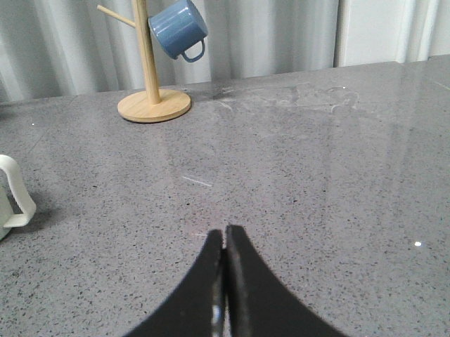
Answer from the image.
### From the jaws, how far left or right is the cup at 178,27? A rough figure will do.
The horizontal offset in the image from the tool tip to the cup at 178,27 is 65 millimetres left.

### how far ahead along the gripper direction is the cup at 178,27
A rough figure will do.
The forward distance from the fingertips along the tool axis to the cup at 178,27 is 438 millimetres.

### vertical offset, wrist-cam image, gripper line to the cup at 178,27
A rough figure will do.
In the tool frame, the up-or-down offset from the tool line to the cup at 178,27 is 76 millimetres up.

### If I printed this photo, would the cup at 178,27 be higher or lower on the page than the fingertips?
The cup at 178,27 is higher in the photo.

